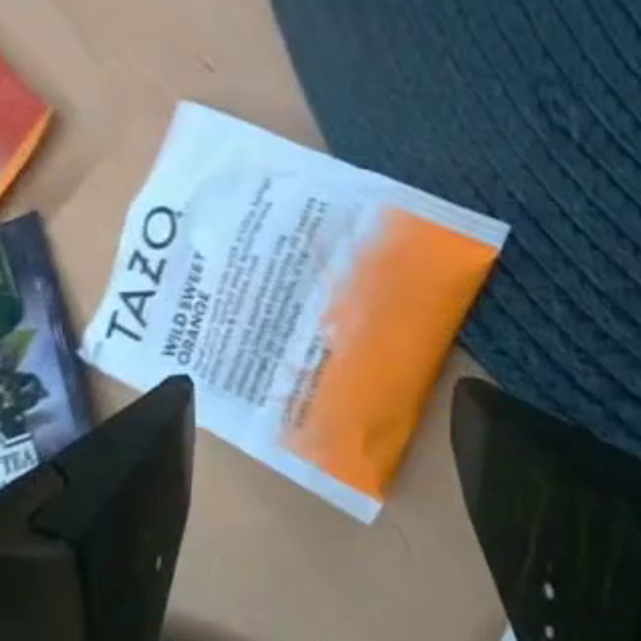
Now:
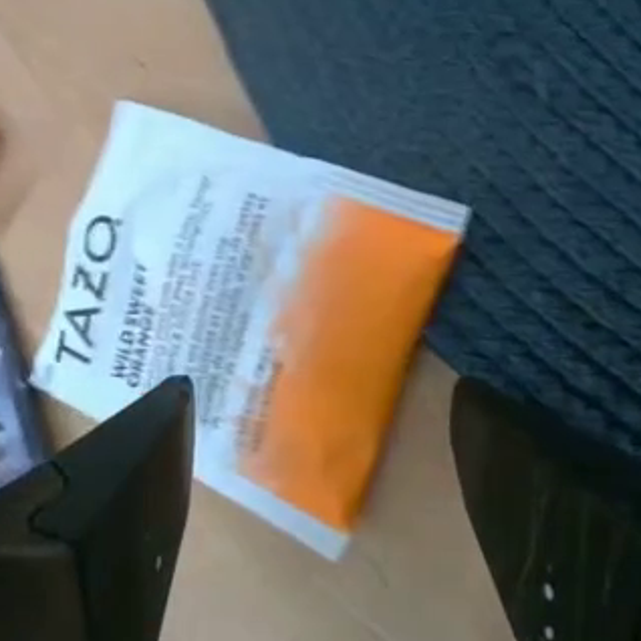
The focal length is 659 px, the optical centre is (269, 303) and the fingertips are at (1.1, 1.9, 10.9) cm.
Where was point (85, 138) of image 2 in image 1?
[146, 129]
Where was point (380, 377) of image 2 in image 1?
[418, 368]
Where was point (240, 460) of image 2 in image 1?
[286, 436]
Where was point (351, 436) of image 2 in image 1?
[391, 417]
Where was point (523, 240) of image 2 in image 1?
[548, 258]
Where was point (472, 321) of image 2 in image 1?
[500, 324]
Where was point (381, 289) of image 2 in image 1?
[425, 291]
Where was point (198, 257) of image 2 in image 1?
[257, 251]
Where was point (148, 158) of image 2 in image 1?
[211, 157]
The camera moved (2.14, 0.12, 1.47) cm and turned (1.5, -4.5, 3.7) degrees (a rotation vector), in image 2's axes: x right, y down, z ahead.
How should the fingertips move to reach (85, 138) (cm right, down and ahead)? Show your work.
Match in image 1: (146, 129)
Lens distortion: small
With the camera's turn undone = (146, 129) rotated by (-1.5, 4.5, -3.7) degrees = (189, 156)
Shift in x = 189 − 85 = 104 px
Pixels from centre = 189 − 269 = -80 px
Depth = (focal length × move right − pixels from centre × move ahead) ÷ shift = (659 × 2.14 − (-80) × 1.47) ÷ 104 = (1410.26 − (-117.6)) ÷ 104 = 1527.86 ÷ 104 = 14.7 cm
Right of the camera = (x − centre x) × depth ÷ focal length = (85 − 269) × 14.7 ÷ 659 = -4.1 cm
Down from the camera = (y − centre y) × depth ÷ focal length = (138 − 303) × 14.7 ÷ 659 = -3.7 cm
Offset = (right, down, depth) − fingertips = (-4.1, -3.7, 14.7) − (1.1, 1.9, 10.9) = (-5.2, -5.6, 3.8) cm
If I closed now, would that point be between the fingertips? no
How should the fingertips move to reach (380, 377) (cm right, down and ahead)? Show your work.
Match in image 1: (418, 368)
Lens distortion: small
With the camera's turn undone = (418, 368) rotated by (-1.5, 4.5, -3.7) degrees = (479, 375)
Shift in x = 479 − 380 = 99 px
Pixels from centre = 479 − 269 = 210 px
Depth = (focal length × move right − pixels from centre × move ahead) ÷ shift = (659 × 2.14 − 210 × 1.47) ÷ 99 = (1410.26 − 308.7) ÷ 99 = 1101.56 ÷ 99 = 11.1 cm
Right of the camera = (x − centre x) × depth ÷ focal length = (380 − 269) × 11.1 ÷ 659 = 1.9 cm
Down from the camera = (y − centre y) × depth ÷ focal length = (377 − 303) × 11.1 ÷ 659 = 1.2 cm
Offset = (right, down, depth) − fingertips = (1.9, 1.2, 11.1) − (1.1, 1.9, 10.9) = (0.8, -0.7, 0.2) cm
If I closed now, would that point be between the fingertips? yes
